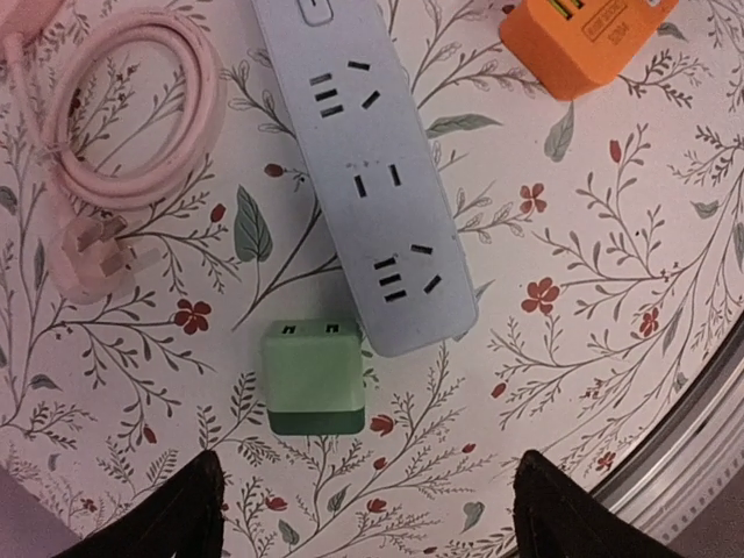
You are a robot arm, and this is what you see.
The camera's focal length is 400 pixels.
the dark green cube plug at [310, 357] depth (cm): 14.9
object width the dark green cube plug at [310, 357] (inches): 1.5
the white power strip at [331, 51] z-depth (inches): 4.9
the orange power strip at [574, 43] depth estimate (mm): 124
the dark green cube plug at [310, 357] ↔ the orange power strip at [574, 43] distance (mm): 162
